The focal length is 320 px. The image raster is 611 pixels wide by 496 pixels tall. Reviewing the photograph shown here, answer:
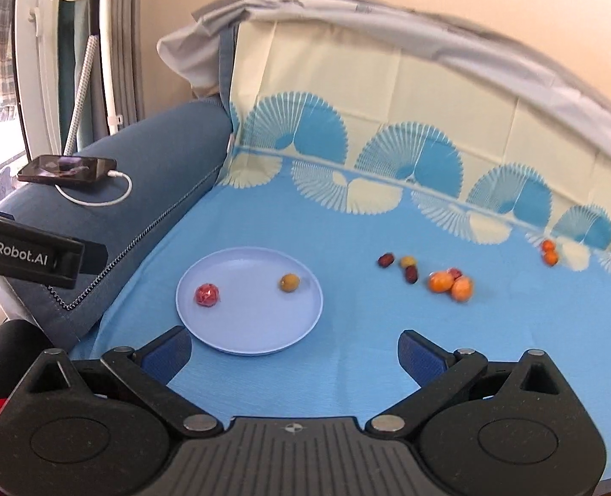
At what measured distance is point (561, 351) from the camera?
398 mm

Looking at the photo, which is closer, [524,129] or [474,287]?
[474,287]

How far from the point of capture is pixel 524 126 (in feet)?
2.06

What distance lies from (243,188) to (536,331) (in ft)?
2.19

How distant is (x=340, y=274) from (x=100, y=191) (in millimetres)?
390

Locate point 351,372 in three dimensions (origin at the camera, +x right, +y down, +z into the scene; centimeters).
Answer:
(5.7, 15.2, 36.7)

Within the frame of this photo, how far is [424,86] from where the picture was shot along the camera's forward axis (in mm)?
653

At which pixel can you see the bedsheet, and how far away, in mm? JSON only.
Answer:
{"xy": [341, 375], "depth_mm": 361}

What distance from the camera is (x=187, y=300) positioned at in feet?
1.36

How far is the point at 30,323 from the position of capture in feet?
0.90

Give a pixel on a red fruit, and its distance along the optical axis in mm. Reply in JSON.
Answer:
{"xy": [207, 294], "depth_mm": 410}

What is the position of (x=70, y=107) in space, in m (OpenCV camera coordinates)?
(-0.731, -0.453, 0.728)

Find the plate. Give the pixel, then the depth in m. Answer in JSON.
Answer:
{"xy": [255, 328], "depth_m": 0.399}

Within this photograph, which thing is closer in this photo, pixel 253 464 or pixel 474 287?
pixel 253 464

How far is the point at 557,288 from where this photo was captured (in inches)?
20.92

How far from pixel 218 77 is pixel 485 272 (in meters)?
0.81

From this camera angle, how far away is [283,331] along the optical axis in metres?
0.40

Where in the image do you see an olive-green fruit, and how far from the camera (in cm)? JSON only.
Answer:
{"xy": [288, 282], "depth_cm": 45.1}

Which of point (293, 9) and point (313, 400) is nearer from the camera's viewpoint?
point (313, 400)

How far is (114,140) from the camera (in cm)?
47.9

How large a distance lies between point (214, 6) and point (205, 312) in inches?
29.60
